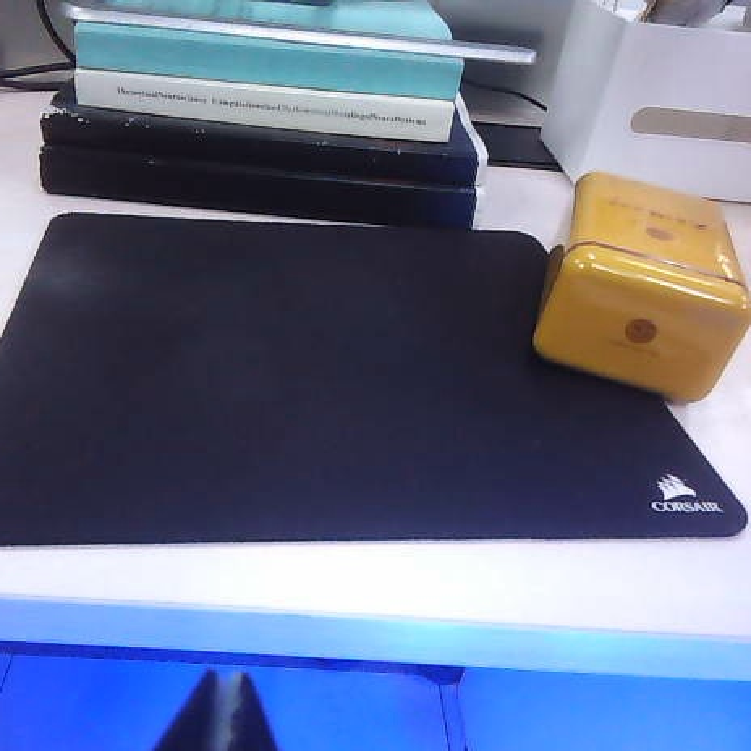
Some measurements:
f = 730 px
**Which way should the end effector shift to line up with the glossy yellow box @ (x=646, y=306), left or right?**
right

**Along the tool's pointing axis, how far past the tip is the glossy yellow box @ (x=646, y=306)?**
approx. 9.8 in

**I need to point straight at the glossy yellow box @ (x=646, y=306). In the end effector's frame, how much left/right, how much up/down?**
right by 6.5 in, down by 2.0 in

